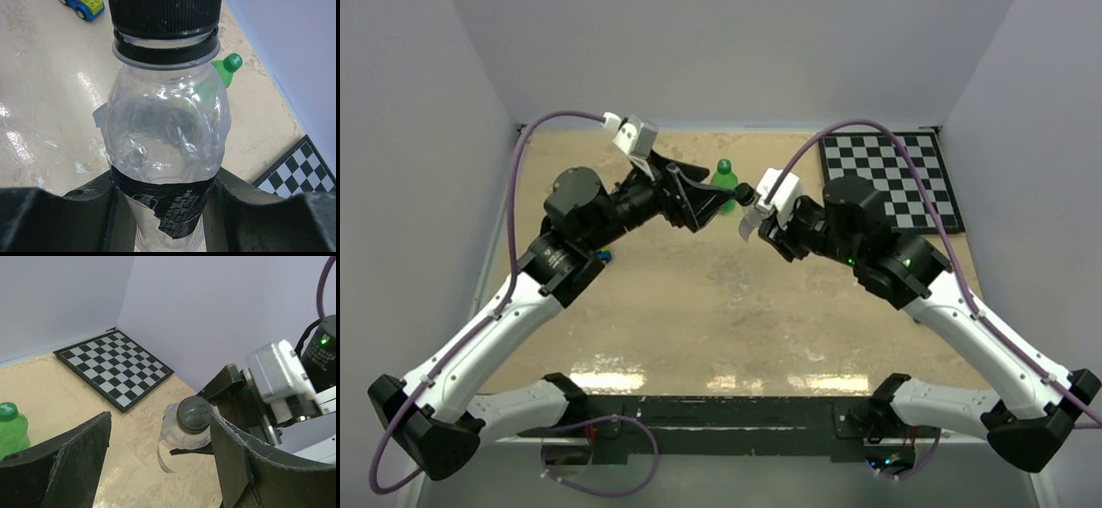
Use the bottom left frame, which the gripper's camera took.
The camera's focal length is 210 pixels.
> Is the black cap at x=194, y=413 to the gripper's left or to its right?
right
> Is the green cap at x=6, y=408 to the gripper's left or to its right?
left
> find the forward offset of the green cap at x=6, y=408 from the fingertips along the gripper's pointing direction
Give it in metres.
0.118
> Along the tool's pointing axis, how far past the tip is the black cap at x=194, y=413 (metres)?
0.012
